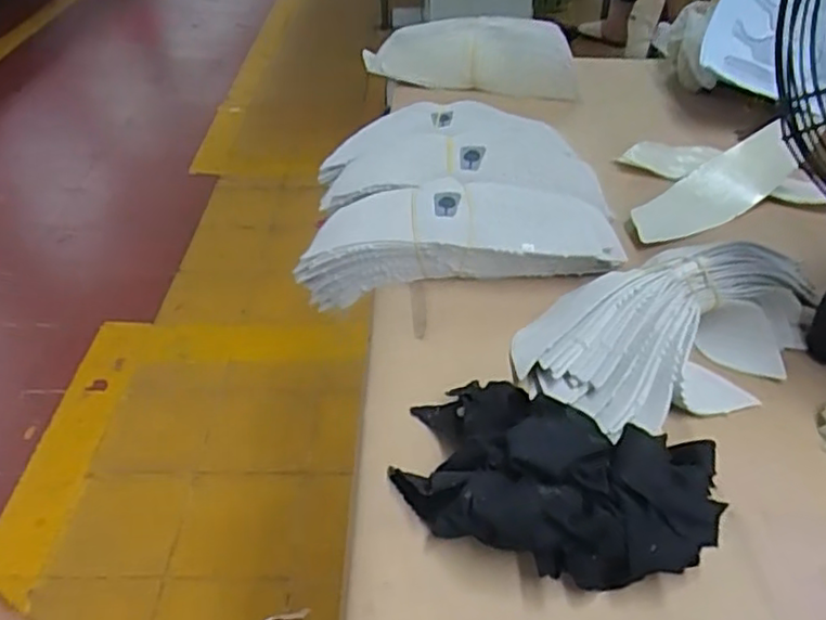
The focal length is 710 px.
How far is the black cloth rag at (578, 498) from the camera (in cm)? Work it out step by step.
Opposite edges: (411, 412), (726, 504)
Actual size ≈ 15.4 cm
Size in the image = √((726 − 411)² + (504 − 412)²) = 328 px
Depth = focal length × actual size ÷ size in the image = 710 × 15.4 ÷ 328 = 33.3 cm
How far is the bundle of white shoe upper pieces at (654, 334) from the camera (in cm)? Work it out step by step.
Opposite edges: (515, 381), (812, 291)
Actual size ≈ 18.0 cm
Size in the image = √((812 − 515)² + (381 − 291)²) = 310 px
Depth = focal length × actual size ÷ size in the image = 710 × 18.0 ÷ 310 = 41.2 cm
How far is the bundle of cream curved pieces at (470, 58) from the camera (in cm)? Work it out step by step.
Opposite edges: (361, 52), (574, 68)
Actual size ≈ 21.6 cm
Size in the image = √((574 − 361)² + (68 − 52)²) = 214 px
Depth = focal length × actual size ÷ size in the image = 710 × 21.6 ÷ 214 = 71.7 cm
